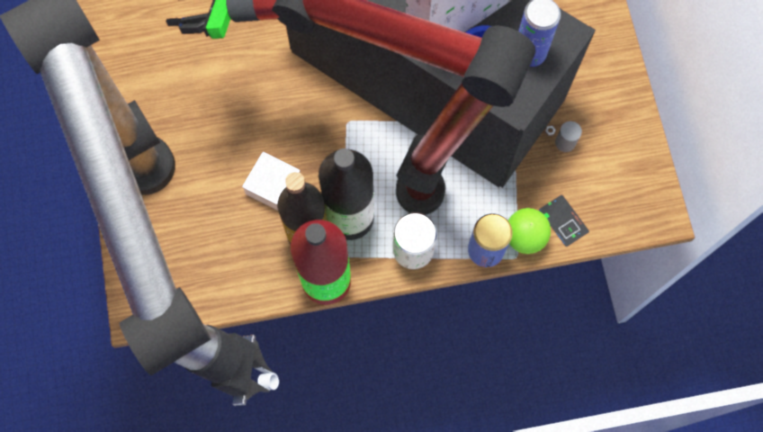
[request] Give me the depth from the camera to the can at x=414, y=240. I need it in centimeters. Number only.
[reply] 168
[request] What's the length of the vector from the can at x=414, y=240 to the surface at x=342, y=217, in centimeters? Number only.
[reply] 13
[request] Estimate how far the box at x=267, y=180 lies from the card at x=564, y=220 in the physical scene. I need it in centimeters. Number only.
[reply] 54
